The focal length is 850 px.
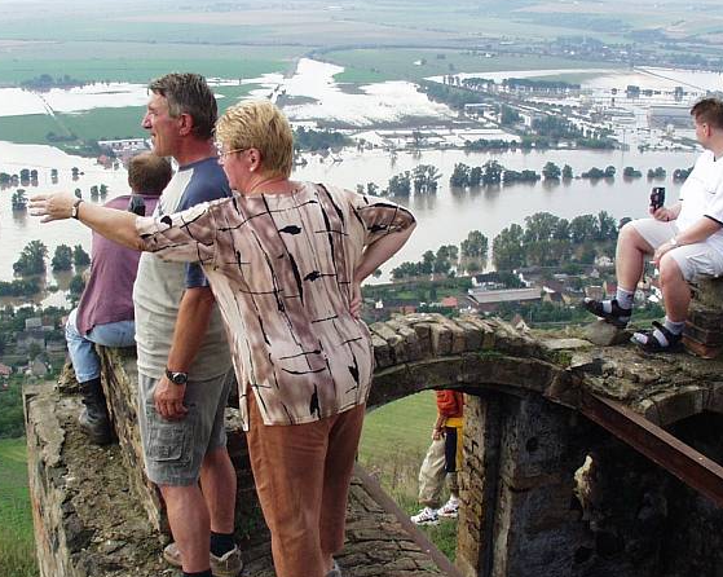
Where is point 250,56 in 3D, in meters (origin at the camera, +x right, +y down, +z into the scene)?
(-10.31, -21.52, 78.27)

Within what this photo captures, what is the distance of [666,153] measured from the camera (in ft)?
161

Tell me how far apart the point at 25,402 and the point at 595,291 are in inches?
756

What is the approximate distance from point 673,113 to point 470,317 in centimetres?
5916

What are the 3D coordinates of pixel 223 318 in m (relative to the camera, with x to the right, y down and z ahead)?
(-0.48, 0.11, 2.94)

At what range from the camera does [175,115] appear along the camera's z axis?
2.95 metres

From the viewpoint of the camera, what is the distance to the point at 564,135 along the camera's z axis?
176ft

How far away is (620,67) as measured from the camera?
265 feet

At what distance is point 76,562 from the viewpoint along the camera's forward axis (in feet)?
12.1

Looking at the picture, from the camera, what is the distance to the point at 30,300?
3008cm

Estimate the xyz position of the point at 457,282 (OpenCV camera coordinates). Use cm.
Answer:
(304, -19, 2737)

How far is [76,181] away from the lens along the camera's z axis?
129 ft

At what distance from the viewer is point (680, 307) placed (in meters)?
5.95

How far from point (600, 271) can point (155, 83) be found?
25.6 metres

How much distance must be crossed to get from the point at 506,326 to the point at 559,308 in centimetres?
1607

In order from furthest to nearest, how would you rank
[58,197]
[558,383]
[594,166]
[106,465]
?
1. [594,166]
2. [558,383]
3. [106,465]
4. [58,197]

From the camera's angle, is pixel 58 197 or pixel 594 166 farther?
pixel 594 166

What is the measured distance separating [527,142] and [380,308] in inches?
1255

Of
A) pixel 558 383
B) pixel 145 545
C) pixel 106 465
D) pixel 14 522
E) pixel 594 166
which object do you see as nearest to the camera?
pixel 145 545

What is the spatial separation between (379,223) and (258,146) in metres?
0.53

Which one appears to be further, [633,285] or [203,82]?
[633,285]

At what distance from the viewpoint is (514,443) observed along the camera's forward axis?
18.9 ft

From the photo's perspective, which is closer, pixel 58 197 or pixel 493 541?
pixel 58 197
